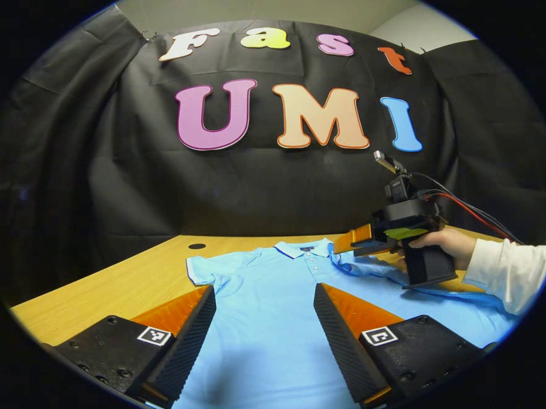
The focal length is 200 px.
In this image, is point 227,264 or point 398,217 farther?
point 227,264

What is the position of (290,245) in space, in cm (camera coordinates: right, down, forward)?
(4.8, 12.9, 54.5)

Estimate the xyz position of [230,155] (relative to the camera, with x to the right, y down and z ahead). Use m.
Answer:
(-0.141, -0.185, 0.634)

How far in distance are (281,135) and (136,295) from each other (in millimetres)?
633

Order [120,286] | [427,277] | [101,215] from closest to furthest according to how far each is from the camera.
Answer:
[427,277] → [120,286] → [101,215]

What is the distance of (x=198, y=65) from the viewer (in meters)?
0.596

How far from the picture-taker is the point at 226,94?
2.001 ft

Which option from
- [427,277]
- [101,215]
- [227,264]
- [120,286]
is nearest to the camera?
[427,277]

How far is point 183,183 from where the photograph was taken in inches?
25.14

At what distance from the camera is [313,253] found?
45.3cm

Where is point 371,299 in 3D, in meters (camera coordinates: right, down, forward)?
(0.143, 0.154, 0.230)

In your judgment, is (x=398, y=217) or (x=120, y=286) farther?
(x=120, y=286)

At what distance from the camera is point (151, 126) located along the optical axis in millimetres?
595

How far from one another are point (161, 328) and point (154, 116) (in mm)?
803

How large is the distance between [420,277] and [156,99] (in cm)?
98.0

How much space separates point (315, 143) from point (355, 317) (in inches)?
24.68

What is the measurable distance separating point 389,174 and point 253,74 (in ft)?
2.204

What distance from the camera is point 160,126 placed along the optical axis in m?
0.601

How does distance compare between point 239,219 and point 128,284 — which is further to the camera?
point 239,219

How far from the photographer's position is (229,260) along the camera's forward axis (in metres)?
0.428

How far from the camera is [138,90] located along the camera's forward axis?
0.578 metres

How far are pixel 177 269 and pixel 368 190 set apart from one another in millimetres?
647

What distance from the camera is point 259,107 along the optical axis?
0.616 metres
